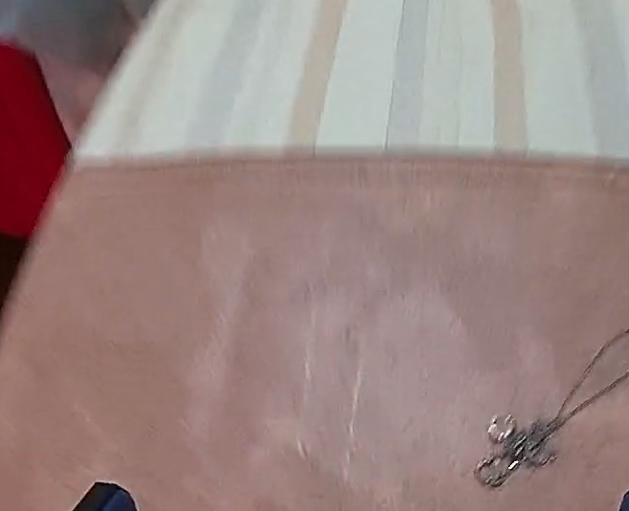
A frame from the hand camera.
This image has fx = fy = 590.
From where this photo was taken, how far away is the point at (151, 364)?
Answer:
I'd estimate 20.3 cm.
Which one is less deep in the scene, the point at (621, 354) or the point at (234, 360)?
Answer:
The point at (621, 354) is the nearer one.
what is distance of the point at (450, 24) to the camera
Answer:
It's roughly 24.8 cm from the lens.
